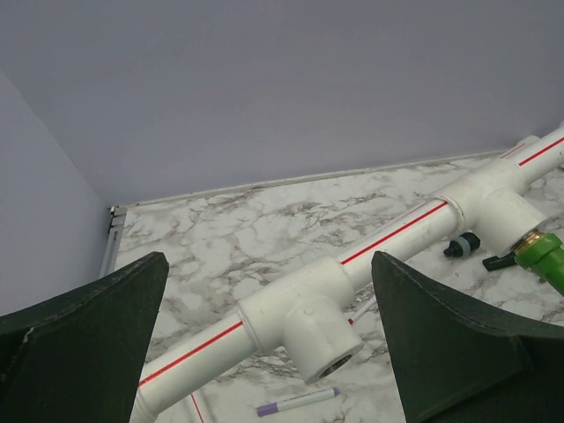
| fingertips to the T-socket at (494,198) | 6.4 inches |
